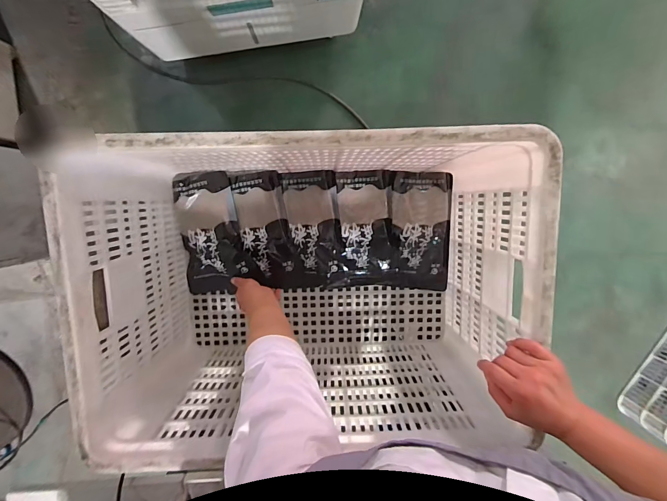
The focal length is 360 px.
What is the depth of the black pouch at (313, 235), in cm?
74.6
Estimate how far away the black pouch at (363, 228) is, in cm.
75.2
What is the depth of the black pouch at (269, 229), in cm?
73.7
